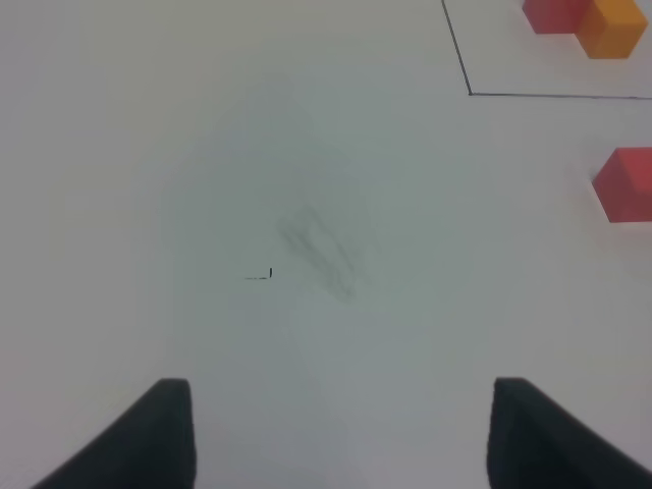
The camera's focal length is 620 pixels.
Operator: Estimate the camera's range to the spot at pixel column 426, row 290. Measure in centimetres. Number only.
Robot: 42.8
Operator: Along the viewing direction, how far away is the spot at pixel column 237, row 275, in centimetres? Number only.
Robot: 42.3
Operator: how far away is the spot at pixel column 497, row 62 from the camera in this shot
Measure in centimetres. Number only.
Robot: 58.6
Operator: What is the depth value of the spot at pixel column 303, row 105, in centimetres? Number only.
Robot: 52.9
